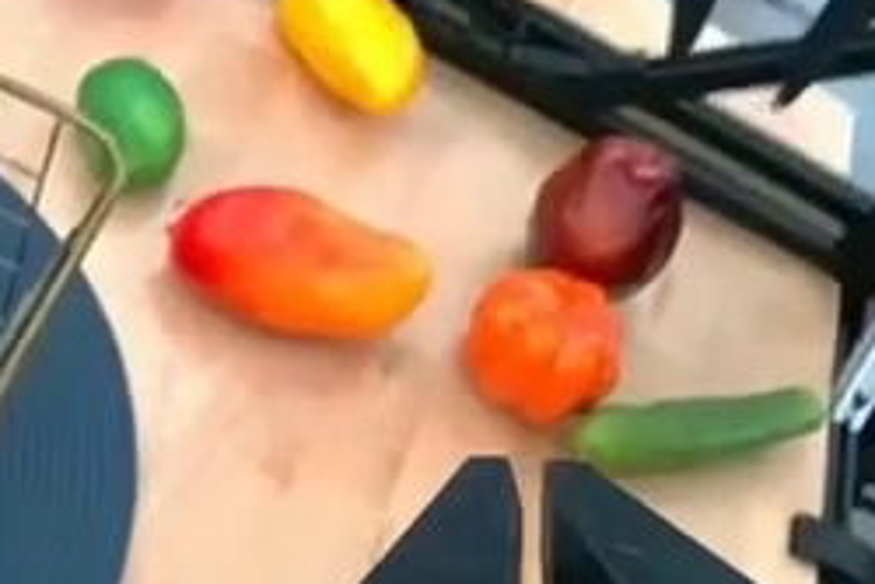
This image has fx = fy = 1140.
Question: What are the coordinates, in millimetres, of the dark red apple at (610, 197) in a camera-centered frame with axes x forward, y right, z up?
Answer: (580, 96, 56)

